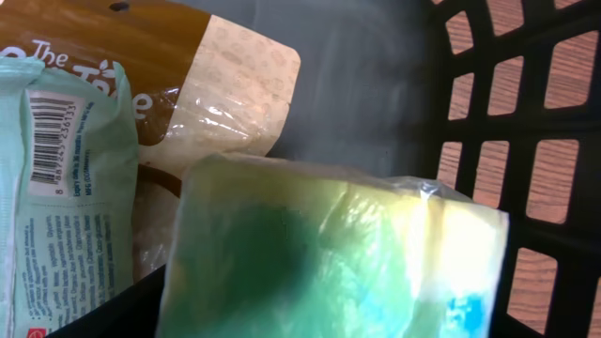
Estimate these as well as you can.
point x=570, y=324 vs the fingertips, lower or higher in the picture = lower
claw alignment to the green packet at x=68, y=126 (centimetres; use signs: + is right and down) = -6.6, -4.5
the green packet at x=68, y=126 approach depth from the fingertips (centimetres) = 1.3
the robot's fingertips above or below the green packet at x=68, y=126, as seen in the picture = below
